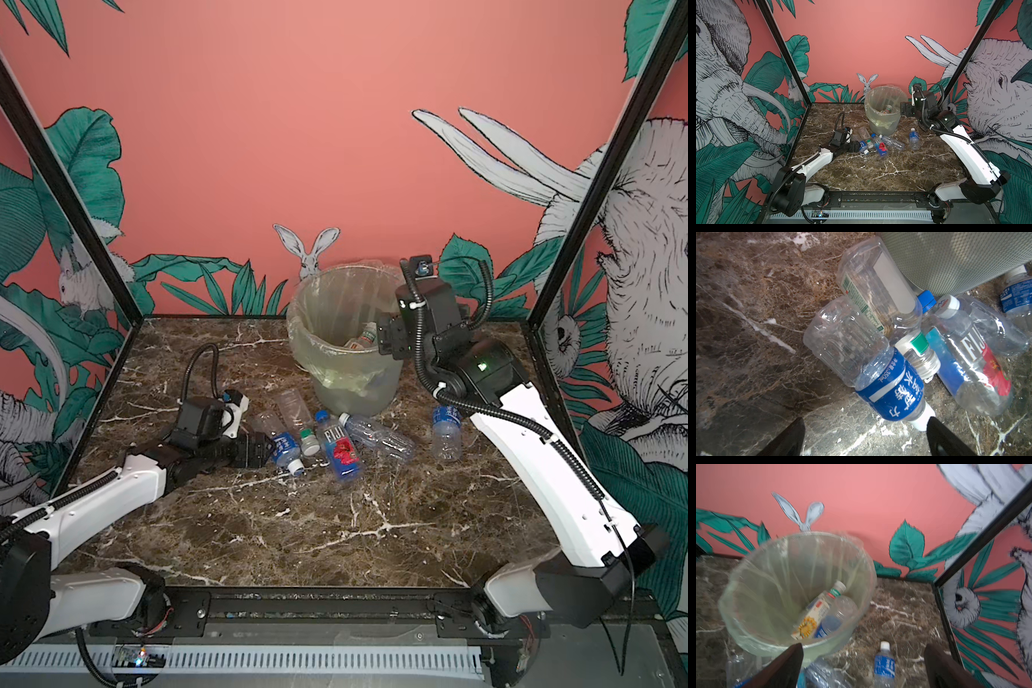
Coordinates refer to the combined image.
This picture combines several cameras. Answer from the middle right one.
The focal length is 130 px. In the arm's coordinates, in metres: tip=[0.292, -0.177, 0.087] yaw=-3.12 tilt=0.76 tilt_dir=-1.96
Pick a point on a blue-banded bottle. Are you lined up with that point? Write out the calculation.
Blue-banded bottle: at (888, 391)
Going straight down, the gripper lands at: (841, 406)
Gap right in the image ≈ 0.028 m
Gap up in the image ≈ 0.019 m
Image right, in the arm's axes = (cos(yaw), sin(yaw)) = (cos(-3.12), sin(-3.12)) = (-1.000, -0.022)
Image up, in the arm's axes = (-sin(yaw), cos(yaw)) = (0.022, -1.000)
Move = gap right * image right + gap up * image up = 0.028 * (-1.000, -0.022) + 0.019 * (0.022, -1.000) = (-0.028, -0.020) m
Target = tip + move = (0.292, -0.177) + (-0.028, -0.020) = (0.264, -0.197) m
Length of the move = sqrt((-0.028)^2 + (-0.020)^2) = 0.034 m
Lined up (within 0.02 m)? 0.034 >= 0.02, so no
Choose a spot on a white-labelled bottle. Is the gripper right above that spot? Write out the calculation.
White-labelled bottle: at (876, 292)
Going straight down, the gripper lands at: (841, 406)
Gap right in the image ≈ 0.022 m
Gap up in the image ≈ 0.115 m
Image right, in the arm's axes = (cos(yaw), sin(yaw)) = (cos(-3.12), sin(-3.12)) = (-1.000, -0.022)
Image up, in the arm's axes = (-sin(yaw), cos(yaw)) = (0.022, -1.000)
Move = gap right * image right + gap up * image up = 0.022 * (-1.000, -0.022) + 0.115 * (0.022, -1.000) = (-0.019, -0.115) m
Target = tip + move = (0.292, -0.177) + (-0.019, -0.115) = (0.273, -0.292) m
Length of the move = sqrt((-0.019)^2 + (-0.115)^2) = 0.117 m
Lined up (within 0.02 m)? 0.117 >= 0.02, so no
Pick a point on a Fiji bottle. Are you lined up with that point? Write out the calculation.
Fiji bottle: at (971, 364)
Going straight down, the gripper lands at: (841, 406)
Gap right in the image ≈ 0.144 m
Gap up in the image ≈ 0.044 m
Image right, in the arm's axes = (cos(yaw), sin(yaw)) = (cos(-3.12), sin(-3.12)) = (-1.000, -0.022)
Image up, in the arm's axes = (-sin(yaw), cos(yaw)) = (0.022, -1.000)
Move = gap right * image right + gap up * image up = 0.144 * (-1.000, -0.022) + 0.044 * (0.022, -1.000) = (-0.143, -0.047) m
Target = tip + move = (0.292, -0.177) + (-0.143, -0.047) = (0.149, -0.224) m
Length of the move = sqrt((-0.143)^2 + (-0.047)^2) = 0.151 m
Lined up (within 0.02 m)? 0.151 >= 0.02, so no
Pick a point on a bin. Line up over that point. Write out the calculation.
Bin: at (967, 259)
Going straight down, the gripper lands at: (841, 406)
Gap right in the image ≈ 0.129 m
Gap up in the image ≈ 0.159 m
Image right, in the arm's axes = (cos(yaw), sin(yaw)) = (cos(-3.12), sin(-3.12)) = (-1.000, -0.022)
Image up, in the arm's axes = (-sin(yaw), cos(yaw)) = (0.022, -1.000)
Move = gap right * image right + gap up * image up = 0.129 * (-1.000, -0.022) + 0.159 * (0.022, -1.000) = (-0.126, -0.162) m
Target = tip + move = (0.292, -0.177) + (-0.126, -0.162) = (0.166, -0.339) m
Length of the move = sqrt((-0.126)^2 + (-0.162)^2) = 0.205 m
Already lined up (within 0.02 m)? 0.205 >= 0.02, so no
